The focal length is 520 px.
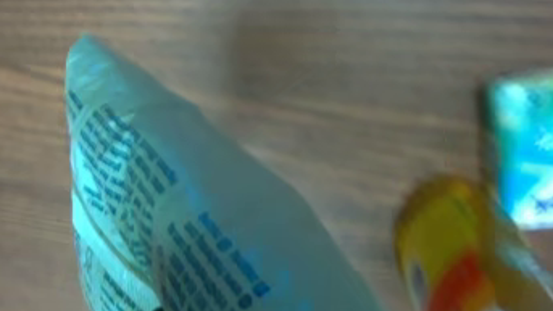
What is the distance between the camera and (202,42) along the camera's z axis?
274 mm

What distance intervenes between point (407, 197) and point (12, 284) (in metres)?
0.254

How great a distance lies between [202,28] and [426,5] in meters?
0.113

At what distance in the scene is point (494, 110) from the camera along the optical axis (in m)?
0.258

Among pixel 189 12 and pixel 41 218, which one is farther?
pixel 41 218

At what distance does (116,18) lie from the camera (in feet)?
0.892

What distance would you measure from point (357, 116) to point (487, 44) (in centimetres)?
7.2

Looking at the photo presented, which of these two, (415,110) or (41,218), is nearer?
(415,110)

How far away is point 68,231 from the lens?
0.314 meters

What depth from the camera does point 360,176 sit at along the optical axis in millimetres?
292

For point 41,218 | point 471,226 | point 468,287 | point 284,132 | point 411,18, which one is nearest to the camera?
point 468,287

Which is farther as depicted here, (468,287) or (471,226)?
(471,226)

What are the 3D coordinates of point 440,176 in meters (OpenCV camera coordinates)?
(0.088, 0.011, 0.289)

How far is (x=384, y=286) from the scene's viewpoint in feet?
1.027

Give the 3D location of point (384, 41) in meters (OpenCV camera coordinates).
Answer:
(0.054, -0.058, 0.269)

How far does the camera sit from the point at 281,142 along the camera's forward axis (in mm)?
289

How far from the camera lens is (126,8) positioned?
270 millimetres

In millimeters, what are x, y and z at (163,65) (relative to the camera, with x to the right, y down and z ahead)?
(-61, -49, 278)

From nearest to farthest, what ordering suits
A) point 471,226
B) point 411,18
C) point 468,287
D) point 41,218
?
point 468,287 → point 471,226 → point 411,18 → point 41,218

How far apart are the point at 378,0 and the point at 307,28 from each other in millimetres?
37

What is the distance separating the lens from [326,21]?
26.7 cm

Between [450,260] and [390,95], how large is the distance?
9.0 cm

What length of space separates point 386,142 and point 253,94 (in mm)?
75
